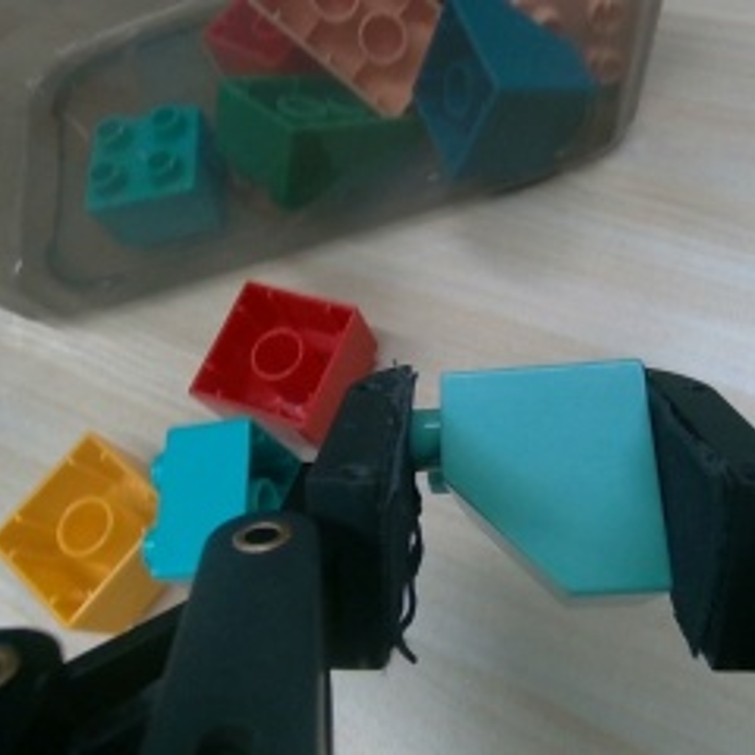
Give me the width of the turquoise brick at x=536, y=432, please.
2.8 centimeters

Can you see whether the dark teal toy brick at x=158, y=174 or the turquoise brick at x=536, y=432 is farther from the camera?
The dark teal toy brick

